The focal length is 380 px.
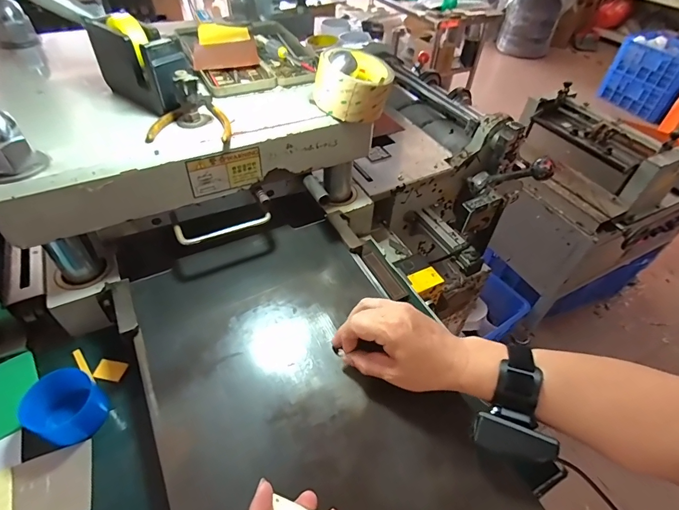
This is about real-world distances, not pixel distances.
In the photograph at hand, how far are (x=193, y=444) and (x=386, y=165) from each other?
50.9cm

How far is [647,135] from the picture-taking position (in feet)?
3.872

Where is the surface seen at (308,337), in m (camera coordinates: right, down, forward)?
(-0.035, 0.094, 0.435)

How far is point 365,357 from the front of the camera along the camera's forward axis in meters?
0.385

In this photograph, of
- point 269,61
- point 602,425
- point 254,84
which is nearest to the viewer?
point 602,425

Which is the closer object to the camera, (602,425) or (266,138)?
(602,425)

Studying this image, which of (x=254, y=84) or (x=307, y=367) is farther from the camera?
(x=254, y=84)

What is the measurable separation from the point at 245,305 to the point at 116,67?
32.9 cm

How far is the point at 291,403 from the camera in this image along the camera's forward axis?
0.387 meters

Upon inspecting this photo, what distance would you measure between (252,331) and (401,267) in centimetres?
29.1

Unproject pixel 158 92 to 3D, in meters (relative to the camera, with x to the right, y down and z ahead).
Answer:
(-0.203, -0.183, 0.428)

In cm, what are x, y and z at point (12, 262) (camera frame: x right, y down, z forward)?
(-40.8, 0.9, 47.6)

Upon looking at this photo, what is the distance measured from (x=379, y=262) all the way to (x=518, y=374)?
0.947 ft

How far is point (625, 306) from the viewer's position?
166.7 cm

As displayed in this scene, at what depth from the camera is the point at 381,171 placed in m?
0.657

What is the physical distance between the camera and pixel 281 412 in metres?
0.381

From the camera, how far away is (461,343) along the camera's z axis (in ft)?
1.230

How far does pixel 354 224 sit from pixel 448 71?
2087mm

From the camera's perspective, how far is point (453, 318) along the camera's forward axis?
95.4cm

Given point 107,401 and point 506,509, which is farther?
point 107,401

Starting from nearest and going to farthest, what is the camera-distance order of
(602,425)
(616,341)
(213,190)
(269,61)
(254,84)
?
(602,425) < (213,190) < (254,84) < (269,61) < (616,341)

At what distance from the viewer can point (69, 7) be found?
43.5 centimetres

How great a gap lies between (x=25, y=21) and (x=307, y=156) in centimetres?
49.4
